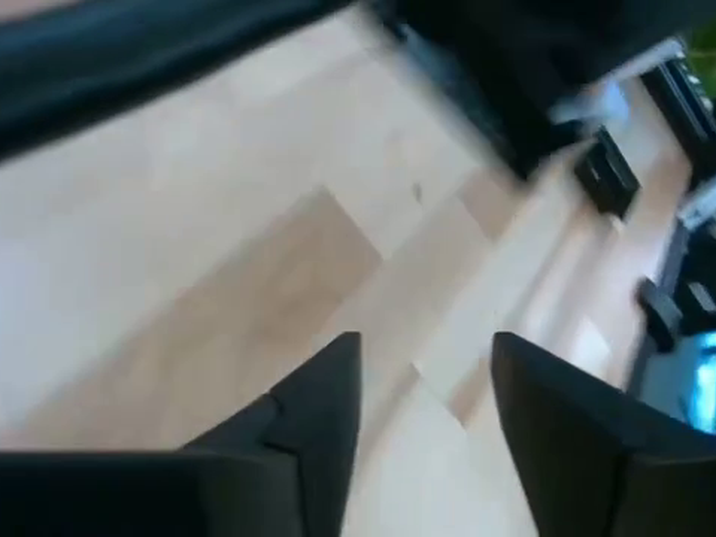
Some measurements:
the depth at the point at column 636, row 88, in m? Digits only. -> 0.492
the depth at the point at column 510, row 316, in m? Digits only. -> 0.277
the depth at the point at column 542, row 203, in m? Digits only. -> 0.327
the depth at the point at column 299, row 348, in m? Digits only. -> 0.199
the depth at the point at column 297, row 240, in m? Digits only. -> 0.213
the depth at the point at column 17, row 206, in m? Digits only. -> 0.160
